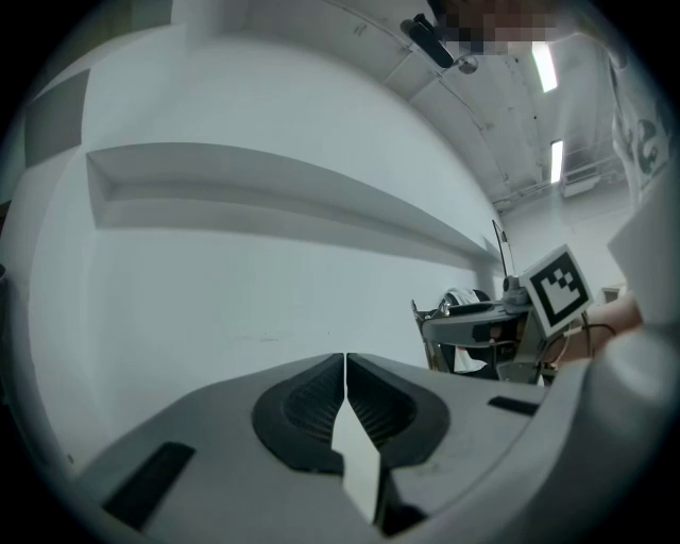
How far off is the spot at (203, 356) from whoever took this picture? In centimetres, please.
approx. 29.4 cm
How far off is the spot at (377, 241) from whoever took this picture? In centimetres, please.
approx. 65.4 cm
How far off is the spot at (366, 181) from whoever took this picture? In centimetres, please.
approx. 45.2 cm
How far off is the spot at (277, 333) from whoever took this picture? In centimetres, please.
approx. 40.1 cm
